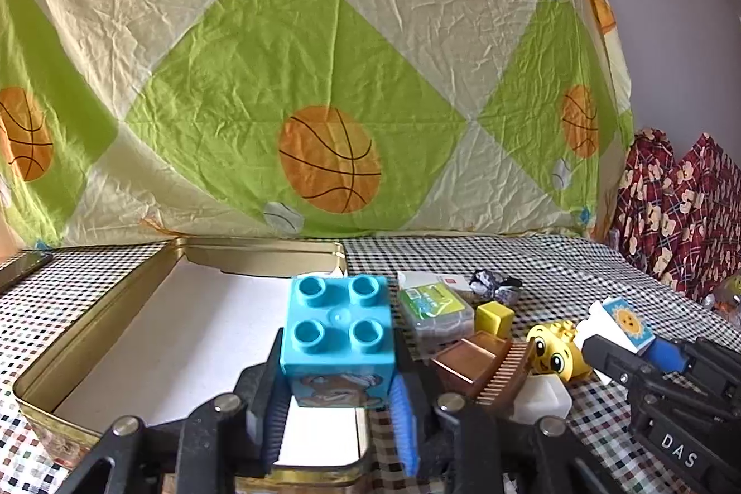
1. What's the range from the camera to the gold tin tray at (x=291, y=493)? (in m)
Approximately 0.115 m.
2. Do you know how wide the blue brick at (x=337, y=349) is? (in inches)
It's about 1.2 in across.
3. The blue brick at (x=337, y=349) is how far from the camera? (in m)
It's roughly 0.090 m from the lens.
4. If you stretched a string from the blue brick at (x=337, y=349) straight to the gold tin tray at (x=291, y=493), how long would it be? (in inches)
Estimated: 3.2 in.
